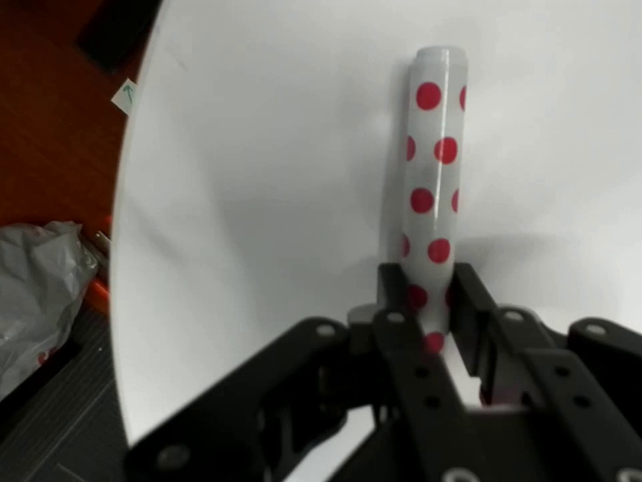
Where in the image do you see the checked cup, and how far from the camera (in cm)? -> not found
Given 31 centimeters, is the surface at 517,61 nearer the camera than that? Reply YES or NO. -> YES
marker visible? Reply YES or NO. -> YES
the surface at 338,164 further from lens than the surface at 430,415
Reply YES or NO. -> YES
